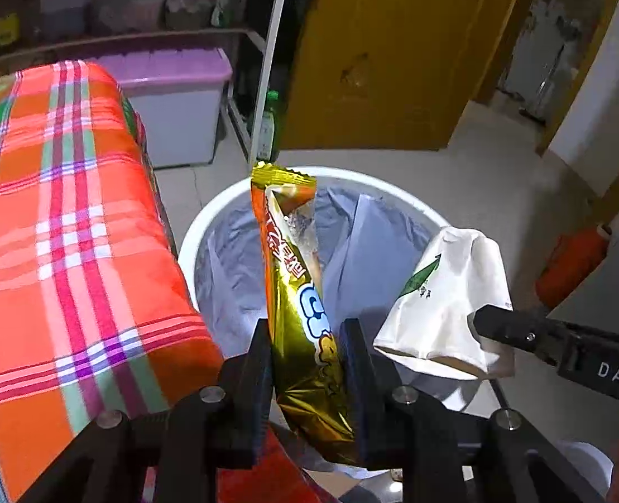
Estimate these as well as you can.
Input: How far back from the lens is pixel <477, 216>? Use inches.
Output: Its depth is about 48 in.
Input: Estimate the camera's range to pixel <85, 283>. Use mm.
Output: Depth: 138 mm.
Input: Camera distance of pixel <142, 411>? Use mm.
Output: Around 112 mm.
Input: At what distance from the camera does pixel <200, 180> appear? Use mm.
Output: Pixel <200, 180> sits about 992 mm away.
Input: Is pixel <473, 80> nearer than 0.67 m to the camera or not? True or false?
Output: false
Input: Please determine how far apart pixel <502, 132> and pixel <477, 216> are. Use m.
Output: Around 1.25 m, point to point.
